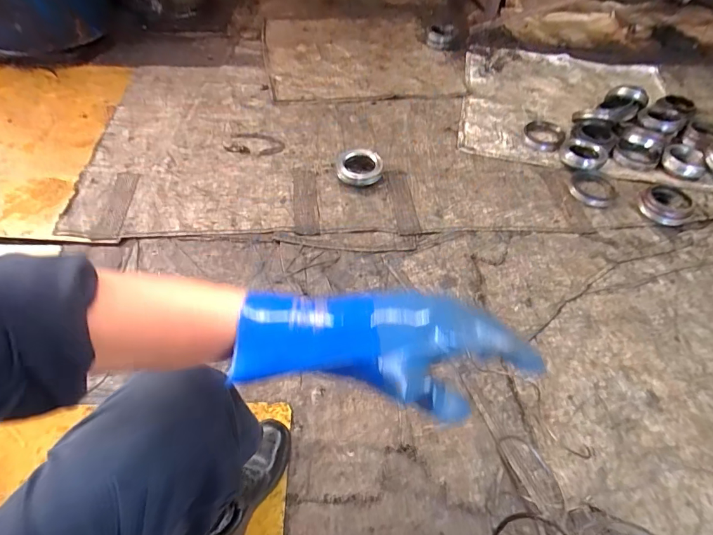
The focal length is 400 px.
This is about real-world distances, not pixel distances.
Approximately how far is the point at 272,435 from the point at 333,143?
3.281 feet

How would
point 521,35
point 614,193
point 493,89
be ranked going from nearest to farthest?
point 614,193 → point 493,89 → point 521,35

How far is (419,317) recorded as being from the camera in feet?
1.042

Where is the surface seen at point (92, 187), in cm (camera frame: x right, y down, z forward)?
(-80.7, -24.3, 122.3)

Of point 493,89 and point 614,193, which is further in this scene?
point 493,89

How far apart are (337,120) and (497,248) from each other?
2.488ft

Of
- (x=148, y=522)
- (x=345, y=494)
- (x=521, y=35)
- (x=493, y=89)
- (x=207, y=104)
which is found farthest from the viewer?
(x=521, y=35)

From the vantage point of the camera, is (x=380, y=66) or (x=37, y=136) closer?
(x=37, y=136)

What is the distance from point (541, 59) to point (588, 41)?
0.468 meters

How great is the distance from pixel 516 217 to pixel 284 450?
37.24 inches

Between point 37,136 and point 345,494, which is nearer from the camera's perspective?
point 345,494

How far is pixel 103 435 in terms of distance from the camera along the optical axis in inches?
14.36

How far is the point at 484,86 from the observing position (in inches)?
67.61

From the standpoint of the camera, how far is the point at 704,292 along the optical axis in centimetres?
110.8

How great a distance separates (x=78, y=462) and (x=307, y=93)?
5.047 ft

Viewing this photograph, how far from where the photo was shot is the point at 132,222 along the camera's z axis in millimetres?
1150

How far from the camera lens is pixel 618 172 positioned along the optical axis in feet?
4.578

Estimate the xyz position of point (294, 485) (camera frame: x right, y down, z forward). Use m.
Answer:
(-0.119, 0.421, 0.771)

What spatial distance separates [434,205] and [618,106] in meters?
0.891

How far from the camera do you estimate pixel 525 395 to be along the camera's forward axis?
2.963ft

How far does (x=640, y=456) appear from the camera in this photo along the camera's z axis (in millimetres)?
837

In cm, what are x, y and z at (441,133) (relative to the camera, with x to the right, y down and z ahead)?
(31.2, -49.5, 147.7)

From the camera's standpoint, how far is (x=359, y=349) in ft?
1.001
